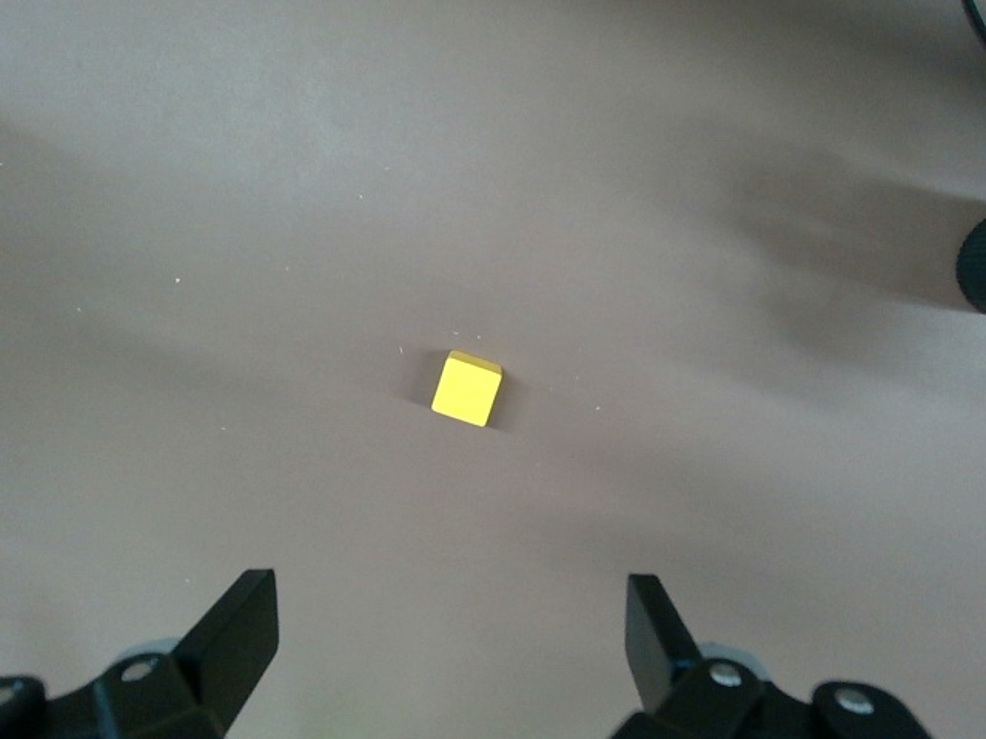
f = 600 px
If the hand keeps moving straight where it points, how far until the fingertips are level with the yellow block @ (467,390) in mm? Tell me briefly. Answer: 357 millimeters more.
